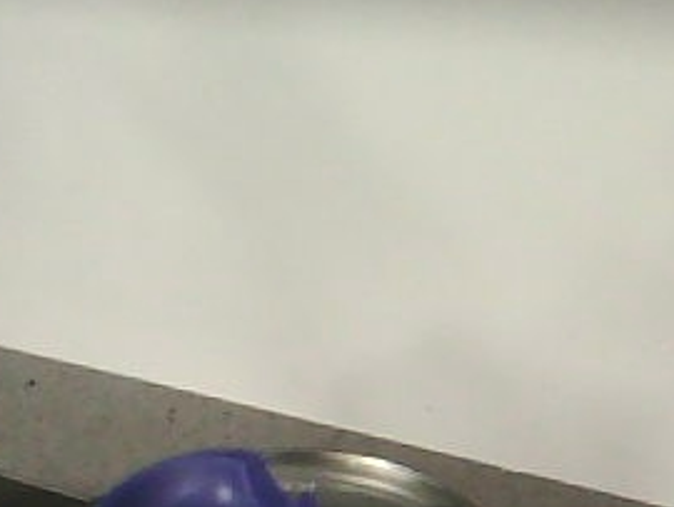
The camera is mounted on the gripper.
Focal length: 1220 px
Query: Is the surface at (562, 113) more than 300 mm from where the picture was taken? True or false?
Result: true
Query: Depth to the surface at (178, 420), please. Answer in millimetres. Just the number.
Result: 703
Query: Does the camera see the surface at (63, 310) at a greater distance than the surface at (405, 285)? True or false?
Result: true
Query: depth check: the surface at (565, 288) vs the surface at (116, 136), which is farther
Result: surface at (116, 136)
